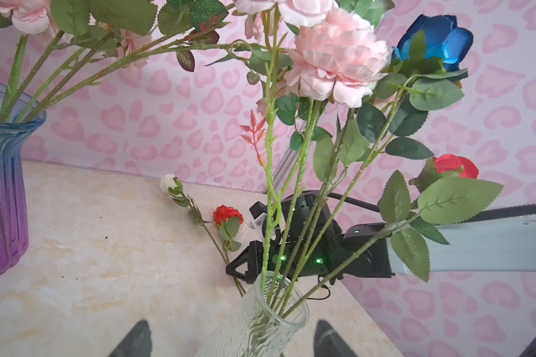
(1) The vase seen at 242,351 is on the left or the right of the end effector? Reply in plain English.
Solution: I'd say right.
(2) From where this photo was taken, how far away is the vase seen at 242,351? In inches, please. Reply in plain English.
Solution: The depth is 11.0 inches.
